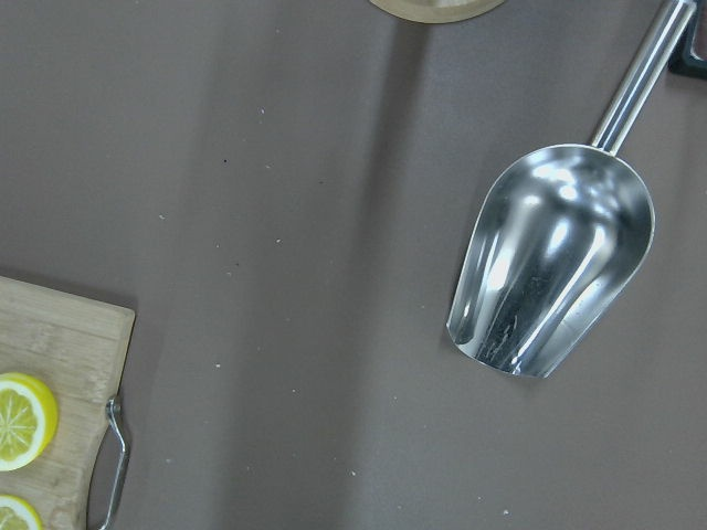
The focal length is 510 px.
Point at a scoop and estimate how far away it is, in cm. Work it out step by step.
Position in the image: (551, 260)
Edges: (542, 148), (653, 234)
Span in pixels = sqrt((653 - 542)^2 + (234 - 148)^2) = 140 px
Physical span: about 8.2 cm
Depth = focal length * physical span / span in pixels = 510 * 8.2 / 140 = 29.9 cm
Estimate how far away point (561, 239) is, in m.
0.314
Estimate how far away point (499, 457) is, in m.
0.338
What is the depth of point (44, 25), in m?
0.373
